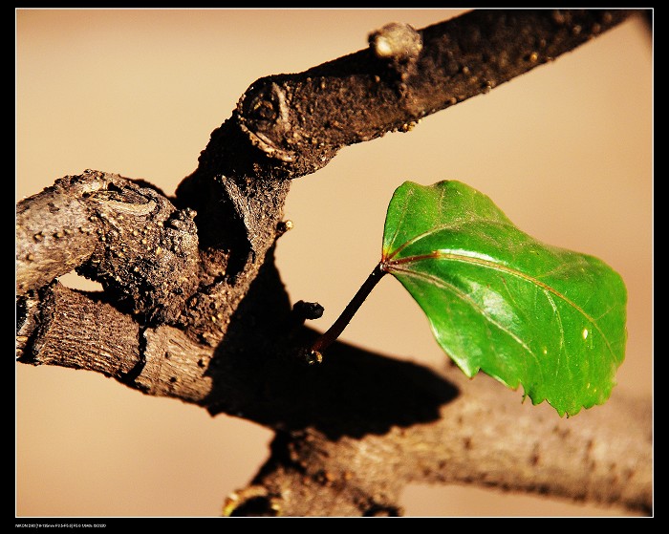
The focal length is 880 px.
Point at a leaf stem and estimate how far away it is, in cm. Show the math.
Pixel: (345, 315)
Opposite edges: (309, 362), (383, 264)
Size in pixels = √((383 - 309)² + (362 - 264)²) = 123 px
Real size ≈ 2.3 cm
Depth = focal length × real size / size in pixels = 880 × 2.3 / 123 = 16.5 cm
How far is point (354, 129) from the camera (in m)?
0.148
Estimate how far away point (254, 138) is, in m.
0.150
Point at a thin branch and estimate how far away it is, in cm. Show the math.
Pixel: (391, 86)
Opposite edges: (200, 159), (628, 13)
Size in pixels = √((628 - 200)² + (159 - 13)²) = 452 px
Real size ≈ 7.4 cm
Depth = focal length × real size / size in pixels = 880 × 7.4 / 452 = 14.4 cm
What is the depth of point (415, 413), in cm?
20.4
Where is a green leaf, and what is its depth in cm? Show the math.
Pixel: (507, 296)
Opposite edges: (391, 204), (615, 380)
Size in pixels = √((615 - 391)² + (380 - 204)²) = 285 px
Real size ≈ 5.2 cm
Depth = focal length × real size / size in pixels = 880 × 5.2 / 285 = 16.1 cm
